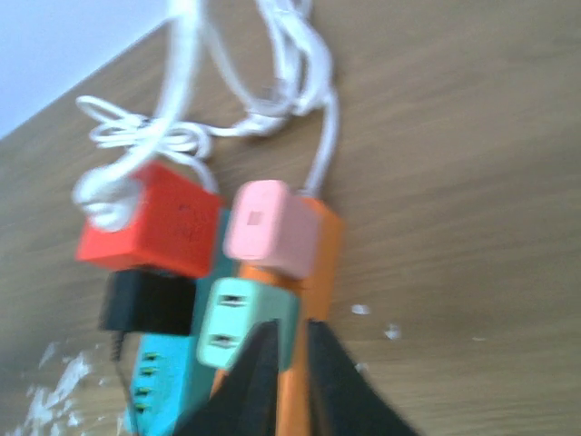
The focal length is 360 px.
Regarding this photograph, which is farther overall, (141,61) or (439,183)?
(141,61)

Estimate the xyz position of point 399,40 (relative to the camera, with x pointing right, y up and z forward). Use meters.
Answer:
(0.081, 0.135, 0.266)

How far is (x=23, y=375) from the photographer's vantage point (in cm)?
37.2

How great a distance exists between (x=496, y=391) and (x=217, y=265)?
17.0 centimetres

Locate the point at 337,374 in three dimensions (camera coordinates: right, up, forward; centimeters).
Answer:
(0.8, -2.9, 6.6)

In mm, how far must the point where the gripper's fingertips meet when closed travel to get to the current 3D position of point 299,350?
100

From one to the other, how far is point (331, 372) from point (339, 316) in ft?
0.502

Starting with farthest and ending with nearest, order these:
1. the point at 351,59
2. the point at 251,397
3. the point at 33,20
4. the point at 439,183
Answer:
the point at 33,20, the point at 351,59, the point at 439,183, the point at 251,397

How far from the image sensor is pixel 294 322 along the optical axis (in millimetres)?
187

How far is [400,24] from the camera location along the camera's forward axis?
27.1 centimetres

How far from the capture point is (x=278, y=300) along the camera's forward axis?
17.2 centimetres

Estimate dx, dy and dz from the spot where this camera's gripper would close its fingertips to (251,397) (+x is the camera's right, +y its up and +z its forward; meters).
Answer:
(-0.007, 0.002, -0.034)

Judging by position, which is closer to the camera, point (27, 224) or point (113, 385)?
point (113, 385)

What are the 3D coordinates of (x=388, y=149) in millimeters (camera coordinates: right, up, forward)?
(65, 47, 237)

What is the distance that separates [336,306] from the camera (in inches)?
8.57

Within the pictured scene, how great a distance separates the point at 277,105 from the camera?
0.282 meters

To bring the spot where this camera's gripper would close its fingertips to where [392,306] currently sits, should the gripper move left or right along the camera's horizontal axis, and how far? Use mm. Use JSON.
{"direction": "right", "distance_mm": 56}

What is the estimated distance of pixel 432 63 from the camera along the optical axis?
0.244 meters

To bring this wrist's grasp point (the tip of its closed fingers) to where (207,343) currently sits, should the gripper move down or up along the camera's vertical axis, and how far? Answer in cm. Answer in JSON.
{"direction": "down", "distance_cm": 2.3}

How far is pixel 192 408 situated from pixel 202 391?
0.034ft

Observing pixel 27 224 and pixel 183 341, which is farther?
pixel 27 224

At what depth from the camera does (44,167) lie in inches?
21.52

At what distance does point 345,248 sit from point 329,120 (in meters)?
0.100

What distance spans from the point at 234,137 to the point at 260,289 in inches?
7.92

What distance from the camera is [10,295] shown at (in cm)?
45.3

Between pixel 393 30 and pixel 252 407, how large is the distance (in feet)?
0.951

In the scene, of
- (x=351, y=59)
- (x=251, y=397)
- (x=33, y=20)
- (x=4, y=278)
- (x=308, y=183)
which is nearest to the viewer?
(x=251, y=397)
